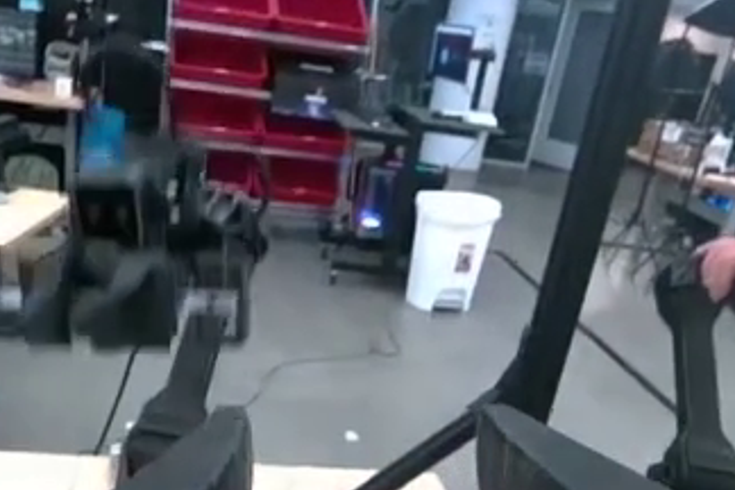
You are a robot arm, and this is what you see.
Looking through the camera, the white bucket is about 390 centimeters away.
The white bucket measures 38 centimeters across.
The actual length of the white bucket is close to 64 centimeters.
